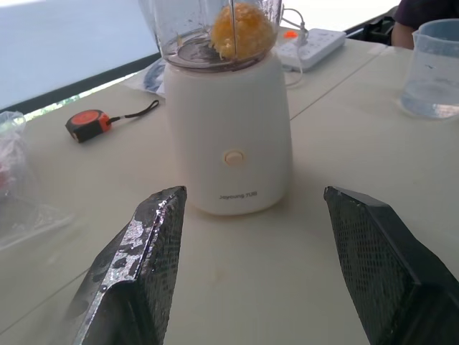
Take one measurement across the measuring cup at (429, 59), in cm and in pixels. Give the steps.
True span ≈ 13.0 cm
Edge pixels: (429, 22), (429, 118)
Span in the image = 118 − 22 = 96 px
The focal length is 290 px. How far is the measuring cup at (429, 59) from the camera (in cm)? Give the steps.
Distance from the camera = focal length × true span ÷ span in the image = 290 × 13.0 ÷ 96 = 39.3 cm
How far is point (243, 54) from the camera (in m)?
0.222
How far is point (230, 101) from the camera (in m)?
0.243
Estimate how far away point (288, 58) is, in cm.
54.5
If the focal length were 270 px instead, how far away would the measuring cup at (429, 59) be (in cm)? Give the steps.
Distance from the camera = focal length × true span ÷ span in the image = 270 × 13.0 ÷ 96 = 36.6 cm
